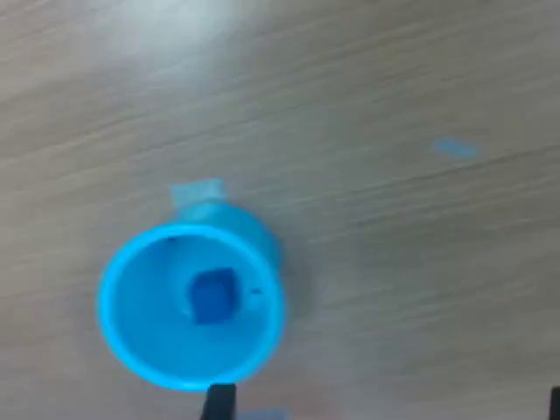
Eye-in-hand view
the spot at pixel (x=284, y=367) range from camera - 38 cm
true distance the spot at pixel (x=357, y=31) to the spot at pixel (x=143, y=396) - 29 cm
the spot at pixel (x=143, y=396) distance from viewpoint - 39 cm
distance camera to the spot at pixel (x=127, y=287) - 30 cm
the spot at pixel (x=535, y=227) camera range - 34 cm
